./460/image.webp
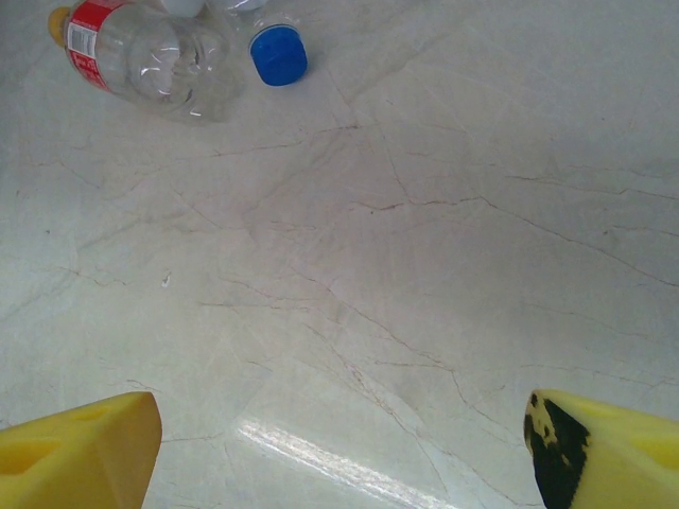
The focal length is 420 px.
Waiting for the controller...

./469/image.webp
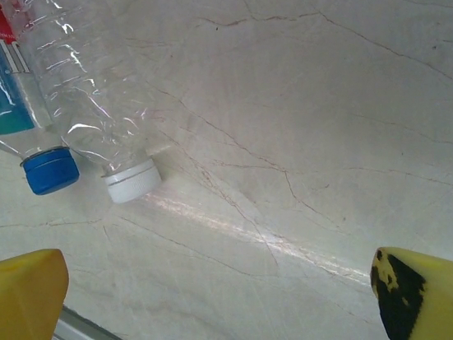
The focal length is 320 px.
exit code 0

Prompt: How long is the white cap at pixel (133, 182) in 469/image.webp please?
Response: Estimated 32 millimeters.

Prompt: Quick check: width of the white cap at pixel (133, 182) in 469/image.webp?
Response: 18 millimeters or so.

